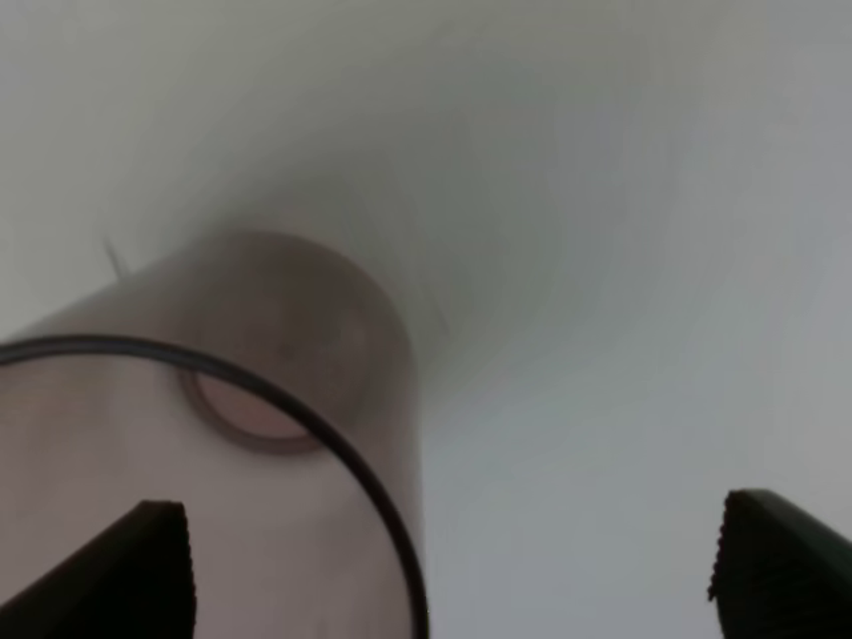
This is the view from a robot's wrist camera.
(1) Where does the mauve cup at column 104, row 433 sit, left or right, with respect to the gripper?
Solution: left
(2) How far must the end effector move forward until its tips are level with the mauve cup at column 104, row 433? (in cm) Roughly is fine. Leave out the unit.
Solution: 6
